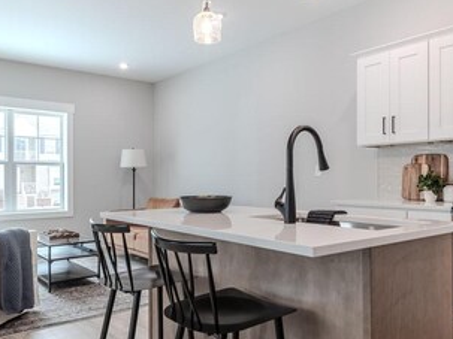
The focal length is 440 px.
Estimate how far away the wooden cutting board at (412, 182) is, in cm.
357.2
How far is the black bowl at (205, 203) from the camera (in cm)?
233.0
